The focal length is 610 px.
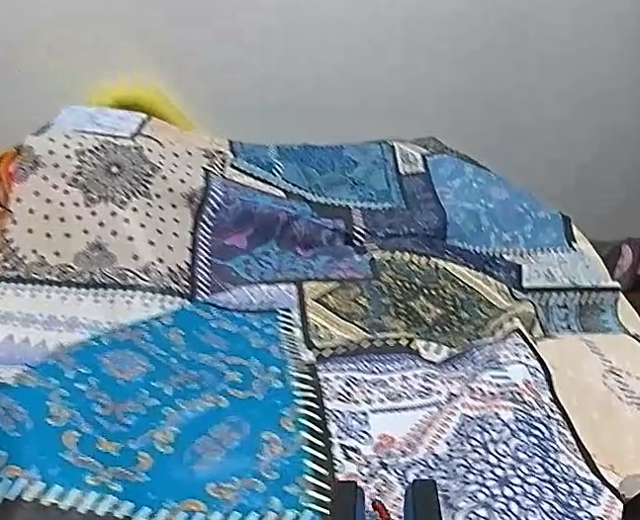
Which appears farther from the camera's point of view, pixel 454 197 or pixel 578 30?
pixel 578 30

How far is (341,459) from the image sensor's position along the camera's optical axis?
1.180ft

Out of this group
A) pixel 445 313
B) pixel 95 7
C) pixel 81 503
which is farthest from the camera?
pixel 95 7

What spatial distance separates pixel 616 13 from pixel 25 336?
5.799 feet

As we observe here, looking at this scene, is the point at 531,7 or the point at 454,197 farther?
the point at 531,7

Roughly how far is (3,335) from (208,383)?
0.264 m

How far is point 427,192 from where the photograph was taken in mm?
885

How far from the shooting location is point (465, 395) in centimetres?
38.5

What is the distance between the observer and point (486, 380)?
39.1cm

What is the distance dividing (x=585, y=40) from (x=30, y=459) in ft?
5.856

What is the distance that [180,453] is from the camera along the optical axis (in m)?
0.345

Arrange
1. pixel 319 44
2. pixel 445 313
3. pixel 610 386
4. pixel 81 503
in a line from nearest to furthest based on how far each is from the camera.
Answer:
pixel 81 503
pixel 610 386
pixel 445 313
pixel 319 44

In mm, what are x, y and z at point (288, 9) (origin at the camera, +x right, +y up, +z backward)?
(-90, 629, -1435)

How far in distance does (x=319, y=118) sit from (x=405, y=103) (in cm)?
23.9

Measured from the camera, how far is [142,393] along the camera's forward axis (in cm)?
37.8

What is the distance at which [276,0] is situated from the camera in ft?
4.655

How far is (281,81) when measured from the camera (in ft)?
4.998

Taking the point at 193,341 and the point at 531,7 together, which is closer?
the point at 193,341

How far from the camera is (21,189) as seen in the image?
2.069 feet

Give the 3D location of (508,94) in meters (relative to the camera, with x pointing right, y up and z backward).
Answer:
(0.531, 0.492, -1.661)

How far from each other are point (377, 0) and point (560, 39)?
559mm

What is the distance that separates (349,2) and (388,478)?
1.365 metres

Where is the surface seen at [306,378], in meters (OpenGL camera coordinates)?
(-0.010, -0.081, -0.416)
